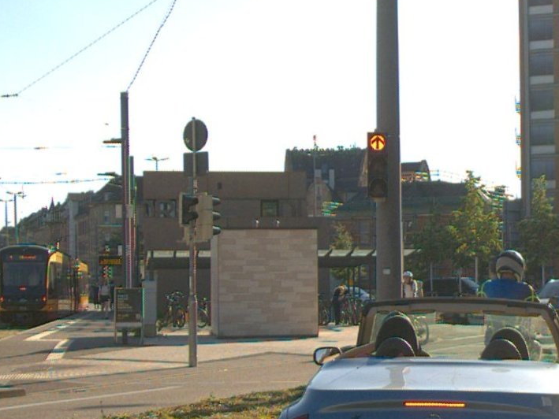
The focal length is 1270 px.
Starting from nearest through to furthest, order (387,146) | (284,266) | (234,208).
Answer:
1. (387,146)
2. (284,266)
3. (234,208)

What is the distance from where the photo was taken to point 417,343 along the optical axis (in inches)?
277

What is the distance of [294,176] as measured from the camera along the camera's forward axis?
73.2 meters

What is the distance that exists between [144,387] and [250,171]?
2089 inches

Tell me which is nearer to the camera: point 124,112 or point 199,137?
point 199,137

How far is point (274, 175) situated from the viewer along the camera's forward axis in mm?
73105

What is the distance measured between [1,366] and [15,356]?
1812 millimetres

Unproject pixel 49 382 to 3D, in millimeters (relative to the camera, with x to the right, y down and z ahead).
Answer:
(-3755, 2721, 21380)

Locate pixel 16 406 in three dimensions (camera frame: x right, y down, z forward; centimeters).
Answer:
(-336, 242, 1673)

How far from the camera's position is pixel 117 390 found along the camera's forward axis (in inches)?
771

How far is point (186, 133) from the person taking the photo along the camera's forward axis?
25.2m

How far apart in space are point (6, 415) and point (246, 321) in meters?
19.4

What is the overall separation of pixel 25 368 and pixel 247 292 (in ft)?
36.1

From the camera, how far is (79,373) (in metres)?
22.8

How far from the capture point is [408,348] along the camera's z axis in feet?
21.1

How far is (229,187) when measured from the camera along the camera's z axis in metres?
72.8

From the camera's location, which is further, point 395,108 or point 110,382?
point 110,382

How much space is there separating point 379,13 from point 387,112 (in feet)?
4.02

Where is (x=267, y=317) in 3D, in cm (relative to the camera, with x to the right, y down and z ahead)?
(-32, 279, 3472)

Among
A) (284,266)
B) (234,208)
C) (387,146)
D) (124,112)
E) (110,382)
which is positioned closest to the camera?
(387,146)

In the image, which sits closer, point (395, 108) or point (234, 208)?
point (395, 108)

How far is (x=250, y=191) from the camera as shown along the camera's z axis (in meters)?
72.9

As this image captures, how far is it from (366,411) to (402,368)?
0.45 m
